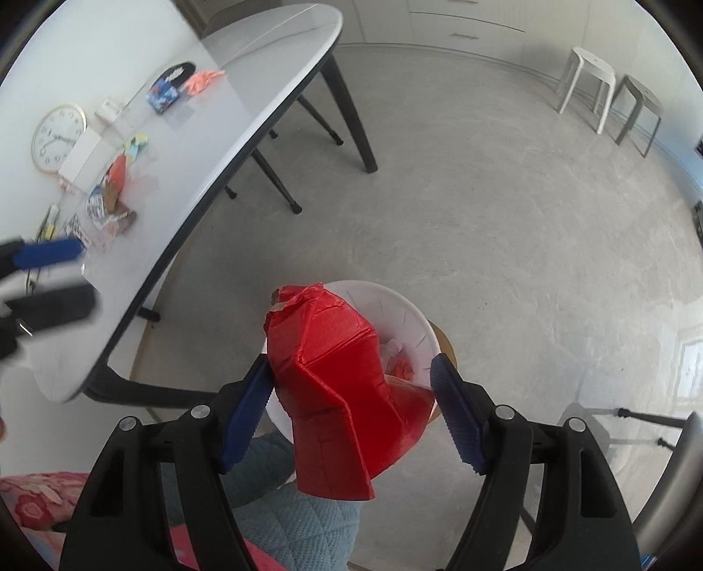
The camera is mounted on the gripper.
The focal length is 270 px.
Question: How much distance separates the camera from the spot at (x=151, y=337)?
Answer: 1130 millimetres

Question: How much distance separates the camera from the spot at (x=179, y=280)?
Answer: 1175 millimetres

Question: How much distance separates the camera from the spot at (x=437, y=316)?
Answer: 836 millimetres

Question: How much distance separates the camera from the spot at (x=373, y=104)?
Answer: 1212 millimetres

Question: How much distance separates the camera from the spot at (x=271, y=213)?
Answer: 1132 millimetres

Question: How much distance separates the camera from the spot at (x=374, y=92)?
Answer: 1250 millimetres

